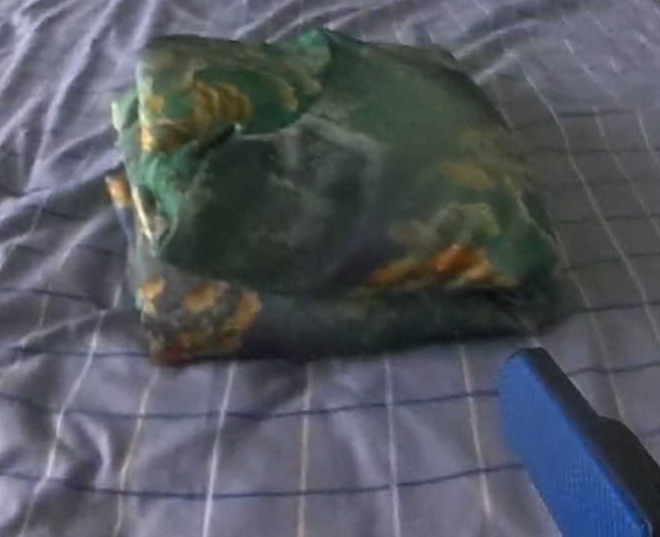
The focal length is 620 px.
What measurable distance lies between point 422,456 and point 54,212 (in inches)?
14.09

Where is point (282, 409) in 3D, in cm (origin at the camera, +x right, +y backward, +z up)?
(-2.5, -34.5, -8.1)

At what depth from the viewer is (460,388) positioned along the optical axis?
35.3cm

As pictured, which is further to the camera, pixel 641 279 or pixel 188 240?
pixel 641 279

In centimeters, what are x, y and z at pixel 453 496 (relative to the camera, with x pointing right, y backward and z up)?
(6.7, -30.5, -12.1)

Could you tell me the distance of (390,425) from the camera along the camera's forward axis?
0.336 meters

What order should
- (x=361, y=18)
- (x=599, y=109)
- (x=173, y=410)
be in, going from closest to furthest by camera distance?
(x=173, y=410) → (x=599, y=109) → (x=361, y=18)

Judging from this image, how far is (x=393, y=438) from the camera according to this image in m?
0.331

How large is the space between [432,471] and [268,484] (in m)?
0.086

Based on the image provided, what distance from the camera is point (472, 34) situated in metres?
0.794

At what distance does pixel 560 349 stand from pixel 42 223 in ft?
1.341

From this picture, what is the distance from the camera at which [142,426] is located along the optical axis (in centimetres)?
33.3

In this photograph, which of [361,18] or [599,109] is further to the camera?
[361,18]

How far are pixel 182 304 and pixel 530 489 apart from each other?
0.222 m

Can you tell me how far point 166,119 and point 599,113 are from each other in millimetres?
487

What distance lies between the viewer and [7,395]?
0.345 meters

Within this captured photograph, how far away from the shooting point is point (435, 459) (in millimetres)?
321

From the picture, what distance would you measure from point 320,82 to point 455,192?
4.94 inches

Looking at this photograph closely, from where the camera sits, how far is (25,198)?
19.20 inches

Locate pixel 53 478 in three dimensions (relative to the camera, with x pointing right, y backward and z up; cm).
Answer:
(-15.0, -30.8, -12.4)

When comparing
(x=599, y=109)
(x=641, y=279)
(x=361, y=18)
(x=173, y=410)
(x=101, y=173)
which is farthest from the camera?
(x=361, y=18)

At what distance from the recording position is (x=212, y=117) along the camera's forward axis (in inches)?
13.93

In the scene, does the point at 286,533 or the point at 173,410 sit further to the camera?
the point at 173,410
